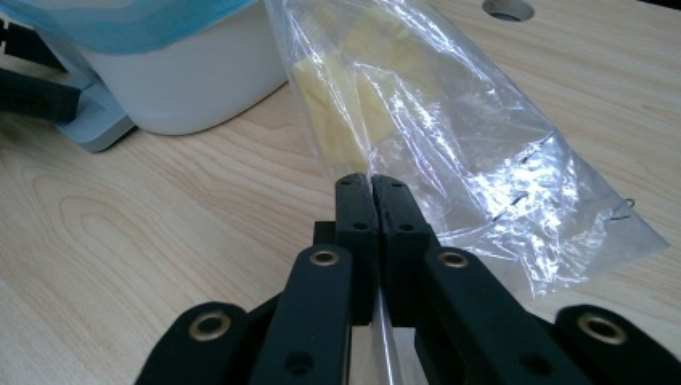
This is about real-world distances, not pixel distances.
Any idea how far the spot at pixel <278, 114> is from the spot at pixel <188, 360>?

Measured point to point, the spot at pixel <278, 114> and the spot at pixel <188, 360> are 21.9 cm apart.

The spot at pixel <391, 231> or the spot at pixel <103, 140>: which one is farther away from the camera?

Comparing the spot at pixel <103, 140> and the spot at pixel <391, 231>, the more distant object is the spot at pixel <103, 140>.

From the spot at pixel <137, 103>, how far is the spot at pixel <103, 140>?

Going straight from the spot at pixel <137, 103> to the spot at pixel <103, 140> covers 4.0 cm.

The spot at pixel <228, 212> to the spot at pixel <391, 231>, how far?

The direct distance between the spot at pixel <228, 212> and the spot at pixel <391, 231> works out to 14.5 cm.

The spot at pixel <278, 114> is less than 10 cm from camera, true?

No.

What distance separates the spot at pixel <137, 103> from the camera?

Relative to the camera, the spot at pixel <137, 103> sits at a depth of 21.1 cm.

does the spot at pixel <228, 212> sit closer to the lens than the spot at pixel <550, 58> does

Yes.

